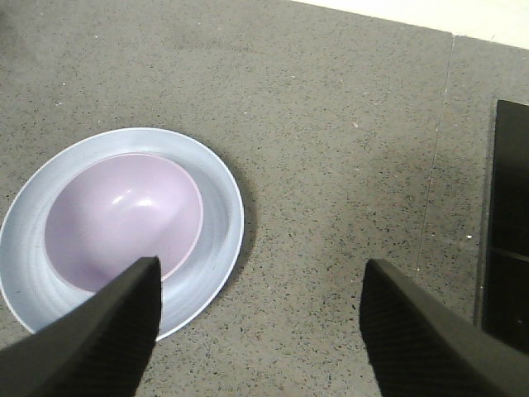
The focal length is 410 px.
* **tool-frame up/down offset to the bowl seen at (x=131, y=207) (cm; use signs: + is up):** -10
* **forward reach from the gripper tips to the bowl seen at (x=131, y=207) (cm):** 27
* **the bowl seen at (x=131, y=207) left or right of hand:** left
